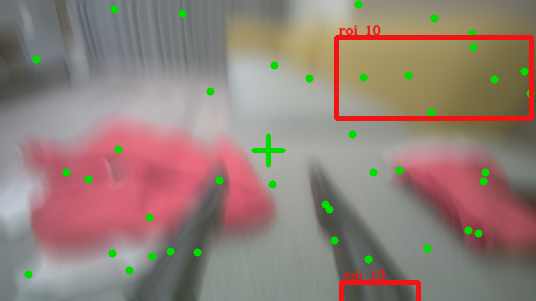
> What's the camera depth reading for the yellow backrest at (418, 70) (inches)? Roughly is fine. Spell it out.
Twenty-seven inches
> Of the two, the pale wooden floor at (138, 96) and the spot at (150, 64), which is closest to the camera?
The pale wooden floor at (138, 96)
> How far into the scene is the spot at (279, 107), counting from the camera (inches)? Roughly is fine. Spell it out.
Twenty-five inches
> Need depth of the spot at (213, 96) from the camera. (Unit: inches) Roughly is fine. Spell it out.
Seventy-seven inches
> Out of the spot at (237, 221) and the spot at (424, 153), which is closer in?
The spot at (237, 221)
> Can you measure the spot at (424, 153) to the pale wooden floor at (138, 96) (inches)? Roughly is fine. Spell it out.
Eighty-three inches
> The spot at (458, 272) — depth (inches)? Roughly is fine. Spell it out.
Seven inches
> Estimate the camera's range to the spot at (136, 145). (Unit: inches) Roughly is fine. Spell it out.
Eight inches
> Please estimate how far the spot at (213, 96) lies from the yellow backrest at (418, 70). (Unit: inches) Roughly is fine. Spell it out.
Sixty-six inches
